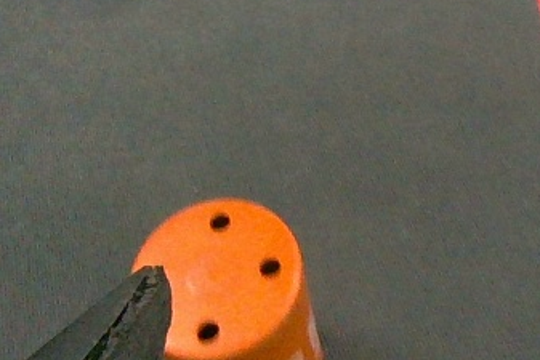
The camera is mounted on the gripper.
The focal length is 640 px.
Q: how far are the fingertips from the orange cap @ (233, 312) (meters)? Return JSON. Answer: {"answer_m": 0.075}
